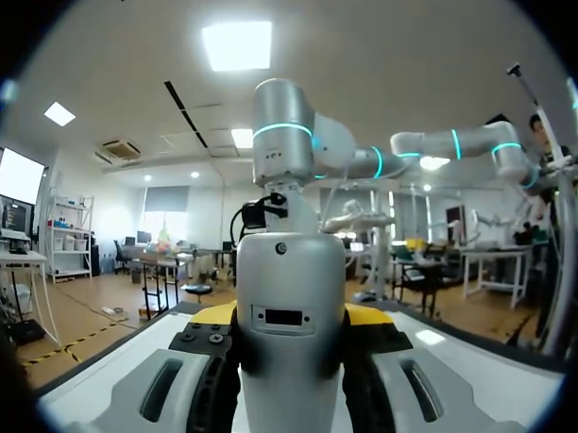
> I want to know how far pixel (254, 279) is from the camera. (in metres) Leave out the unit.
0.08
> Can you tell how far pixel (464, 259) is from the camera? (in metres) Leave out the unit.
2.98
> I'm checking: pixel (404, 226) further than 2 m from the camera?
yes
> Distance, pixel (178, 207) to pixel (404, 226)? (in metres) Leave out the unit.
5.69
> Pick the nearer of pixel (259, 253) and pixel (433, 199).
pixel (259, 253)
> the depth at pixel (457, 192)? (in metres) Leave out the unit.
3.88
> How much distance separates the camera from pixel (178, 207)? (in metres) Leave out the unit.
4.51
